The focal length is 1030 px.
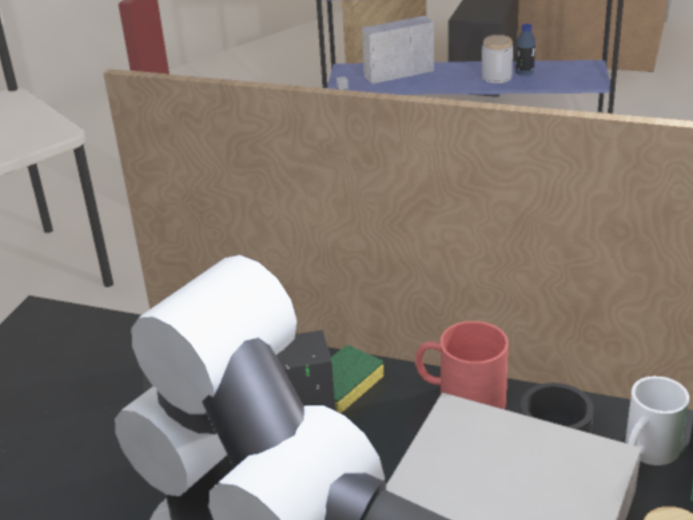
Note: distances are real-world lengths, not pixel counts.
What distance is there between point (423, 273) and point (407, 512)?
0.968 metres

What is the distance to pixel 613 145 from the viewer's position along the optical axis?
157.9 cm

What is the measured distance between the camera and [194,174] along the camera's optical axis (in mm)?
1878

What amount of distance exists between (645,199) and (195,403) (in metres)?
0.916

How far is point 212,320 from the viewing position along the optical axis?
37.24 inches

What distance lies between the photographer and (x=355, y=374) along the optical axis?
142.4cm

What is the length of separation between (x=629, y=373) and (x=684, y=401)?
534mm

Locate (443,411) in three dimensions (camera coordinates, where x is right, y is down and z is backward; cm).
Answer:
(12.2, 18.9, -128.7)

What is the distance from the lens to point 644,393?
130.9cm

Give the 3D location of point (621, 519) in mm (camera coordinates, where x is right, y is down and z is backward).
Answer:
(314, 296, -1179)

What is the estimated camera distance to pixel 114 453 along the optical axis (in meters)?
1.360

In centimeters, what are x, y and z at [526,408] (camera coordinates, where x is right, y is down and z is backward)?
(23.1, 19.0, -132.0)

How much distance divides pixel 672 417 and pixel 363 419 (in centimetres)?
39.7

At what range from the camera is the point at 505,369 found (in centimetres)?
135.1

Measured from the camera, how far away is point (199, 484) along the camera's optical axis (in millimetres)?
1116

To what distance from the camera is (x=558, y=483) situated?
3.862ft
